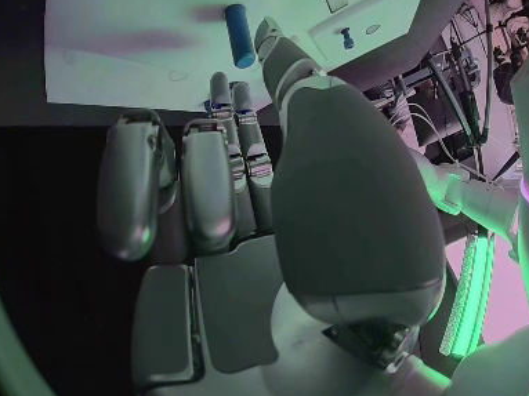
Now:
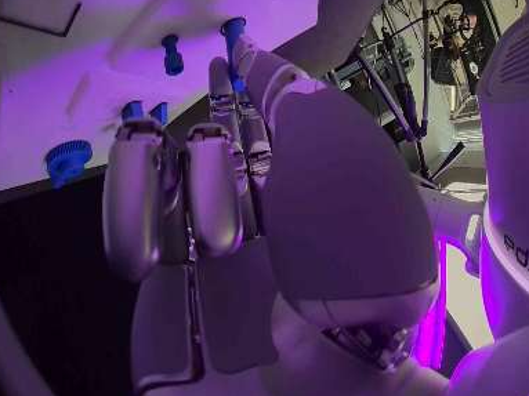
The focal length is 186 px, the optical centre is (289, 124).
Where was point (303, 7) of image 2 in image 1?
[404, 21]
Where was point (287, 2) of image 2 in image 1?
[398, 18]
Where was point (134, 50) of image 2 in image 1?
[327, 30]
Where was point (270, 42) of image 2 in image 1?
[380, 41]
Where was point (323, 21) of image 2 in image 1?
[412, 31]
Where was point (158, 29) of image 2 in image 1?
[344, 22]
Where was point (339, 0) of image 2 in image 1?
[424, 18]
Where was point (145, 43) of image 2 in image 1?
[334, 28]
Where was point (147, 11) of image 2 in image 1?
[345, 12]
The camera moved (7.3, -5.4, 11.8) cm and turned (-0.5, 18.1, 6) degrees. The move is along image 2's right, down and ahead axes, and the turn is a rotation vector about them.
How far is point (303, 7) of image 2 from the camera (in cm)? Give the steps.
Match in image 1: (404, 21)
Lens distortion: too large to triangulate
Estimated depth: about 18.2 cm
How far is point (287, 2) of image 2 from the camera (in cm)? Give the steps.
Match in image 1: (398, 18)
Lens distortion: too large to triangulate
Estimated depth: about 15.9 cm
